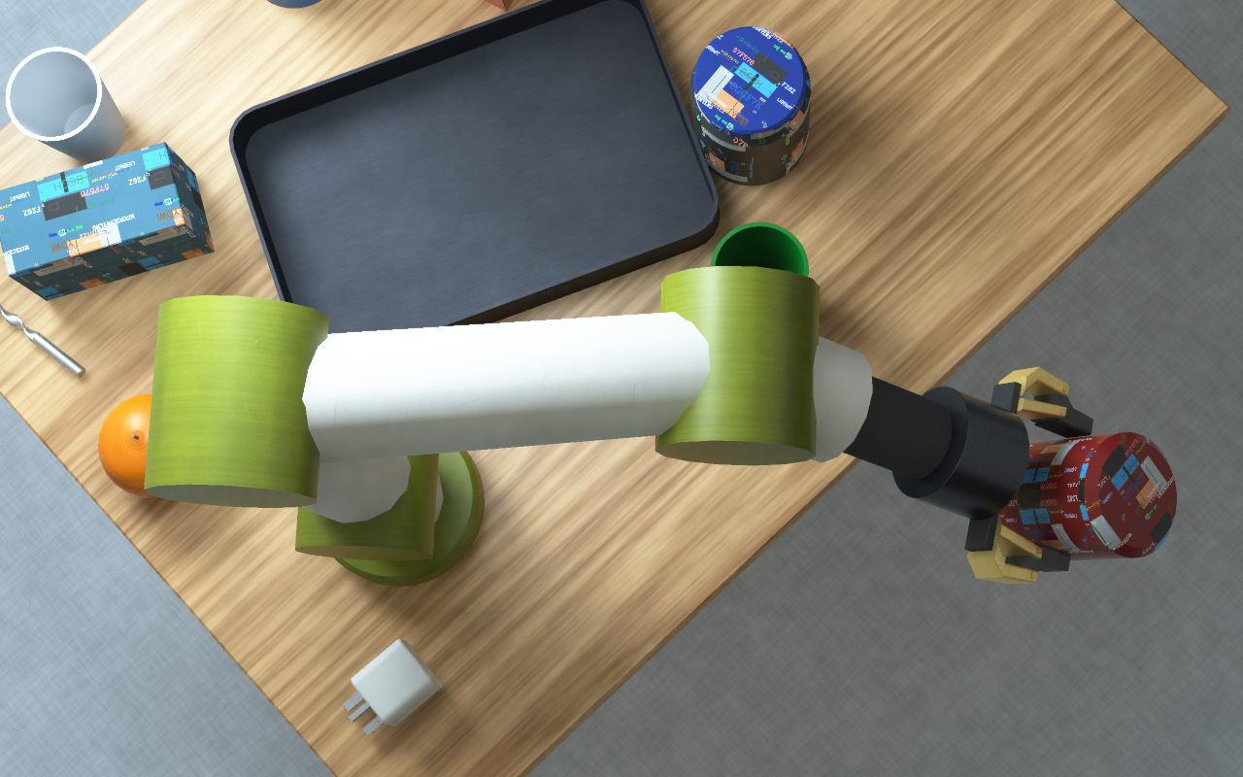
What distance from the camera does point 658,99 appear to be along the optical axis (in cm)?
152.8

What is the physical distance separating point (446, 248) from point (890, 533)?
729 mm

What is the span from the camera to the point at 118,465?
1.448 m

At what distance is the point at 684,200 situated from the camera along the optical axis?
151.3cm

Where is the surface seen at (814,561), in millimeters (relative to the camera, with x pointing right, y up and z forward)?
(191, -172, 2082)

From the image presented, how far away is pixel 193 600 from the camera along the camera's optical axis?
1.489m

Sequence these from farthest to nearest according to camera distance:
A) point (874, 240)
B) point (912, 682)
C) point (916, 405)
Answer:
point (912, 682), point (874, 240), point (916, 405)

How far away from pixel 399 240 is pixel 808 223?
296 mm

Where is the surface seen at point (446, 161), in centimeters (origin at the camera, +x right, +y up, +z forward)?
(-12.8, 16.5, 153.2)

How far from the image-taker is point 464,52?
5.073 feet

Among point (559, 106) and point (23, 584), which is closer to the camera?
point (559, 106)

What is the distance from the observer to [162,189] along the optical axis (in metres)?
1.463

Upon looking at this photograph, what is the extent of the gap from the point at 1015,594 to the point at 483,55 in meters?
0.840

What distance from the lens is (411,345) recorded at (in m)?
1.109

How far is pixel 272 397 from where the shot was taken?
106.6 cm

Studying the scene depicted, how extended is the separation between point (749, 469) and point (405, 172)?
33.2 centimetres

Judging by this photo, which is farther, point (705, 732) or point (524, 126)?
point (705, 732)
